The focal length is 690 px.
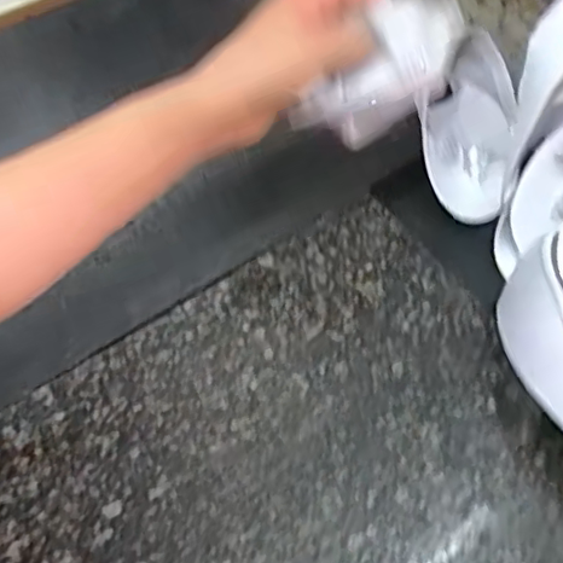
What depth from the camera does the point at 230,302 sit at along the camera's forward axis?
501 millimetres

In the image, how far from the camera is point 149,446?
0.449m

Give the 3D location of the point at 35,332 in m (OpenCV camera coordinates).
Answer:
(-0.170, 0.034, 0.489)

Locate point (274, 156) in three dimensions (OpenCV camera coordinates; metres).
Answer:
(-0.005, -0.103, 0.559)

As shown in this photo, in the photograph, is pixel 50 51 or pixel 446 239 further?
pixel 50 51

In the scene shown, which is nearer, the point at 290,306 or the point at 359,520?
the point at 359,520

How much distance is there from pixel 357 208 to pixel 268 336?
0.129 meters

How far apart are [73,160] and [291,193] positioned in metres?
0.223

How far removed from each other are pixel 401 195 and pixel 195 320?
197 mm

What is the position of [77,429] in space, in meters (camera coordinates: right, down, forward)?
(-0.129, 0.092, 0.455)

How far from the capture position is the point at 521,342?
1.396 ft

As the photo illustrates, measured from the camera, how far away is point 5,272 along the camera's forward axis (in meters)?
0.365

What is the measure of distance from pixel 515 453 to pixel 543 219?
0.559 feet

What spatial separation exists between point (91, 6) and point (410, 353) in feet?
1.525

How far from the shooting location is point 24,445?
44.9 centimetres

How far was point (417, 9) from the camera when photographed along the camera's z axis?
14.18 inches

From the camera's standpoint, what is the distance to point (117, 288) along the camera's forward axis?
1.665 feet

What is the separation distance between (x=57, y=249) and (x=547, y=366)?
0.284 metres

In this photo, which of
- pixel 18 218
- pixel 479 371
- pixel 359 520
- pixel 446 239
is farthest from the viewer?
pixel 446 239

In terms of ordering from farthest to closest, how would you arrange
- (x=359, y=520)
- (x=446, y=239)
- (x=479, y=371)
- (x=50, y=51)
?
(x=50, y=51)
(x=446, y=239)
(x=479, y=371)
(x=359, y=520)

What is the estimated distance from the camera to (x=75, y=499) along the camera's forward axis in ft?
1.422

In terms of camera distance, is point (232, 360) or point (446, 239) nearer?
point (232, 360)

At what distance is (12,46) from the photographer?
25.76 inches
